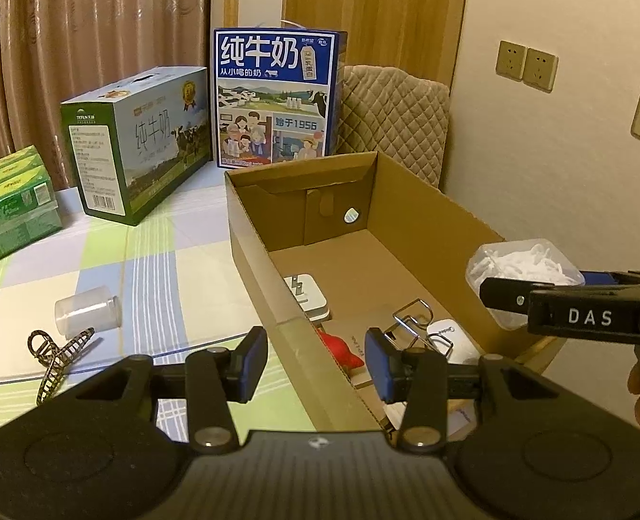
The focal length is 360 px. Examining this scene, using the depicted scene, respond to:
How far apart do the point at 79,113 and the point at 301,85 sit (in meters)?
0.356

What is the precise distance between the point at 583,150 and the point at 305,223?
608mm

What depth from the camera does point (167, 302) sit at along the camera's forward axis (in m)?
0.390

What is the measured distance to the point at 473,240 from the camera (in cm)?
34.4

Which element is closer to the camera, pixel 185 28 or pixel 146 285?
pixel 146 285

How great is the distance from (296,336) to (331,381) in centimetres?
5.5

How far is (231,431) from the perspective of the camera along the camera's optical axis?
0.208 ft

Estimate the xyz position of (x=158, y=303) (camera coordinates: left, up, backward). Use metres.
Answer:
(0.189, -0.052, -0.387)

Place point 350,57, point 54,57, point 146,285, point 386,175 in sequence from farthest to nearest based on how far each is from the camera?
point 54,57, point 350,57, point 386,175, point 146,285

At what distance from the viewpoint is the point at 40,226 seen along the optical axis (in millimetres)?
434

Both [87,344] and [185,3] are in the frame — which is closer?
[87,344]

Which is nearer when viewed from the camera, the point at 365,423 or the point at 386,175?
the point at 365,423

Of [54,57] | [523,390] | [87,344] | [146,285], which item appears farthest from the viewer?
[54,57]

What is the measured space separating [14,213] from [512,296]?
2.008 feet

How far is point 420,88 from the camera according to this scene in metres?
0.744

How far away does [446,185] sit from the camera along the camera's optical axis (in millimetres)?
982

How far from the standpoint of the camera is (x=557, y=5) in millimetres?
486

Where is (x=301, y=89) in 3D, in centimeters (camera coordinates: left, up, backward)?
(3.1, 28.2, -54.3)

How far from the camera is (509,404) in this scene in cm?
6.6

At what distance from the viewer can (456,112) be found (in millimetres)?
867

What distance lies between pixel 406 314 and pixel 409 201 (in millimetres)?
137

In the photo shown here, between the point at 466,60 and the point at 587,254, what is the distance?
57.1cm

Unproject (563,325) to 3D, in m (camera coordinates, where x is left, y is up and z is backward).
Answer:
(-0.102, -0.028, -0.122)
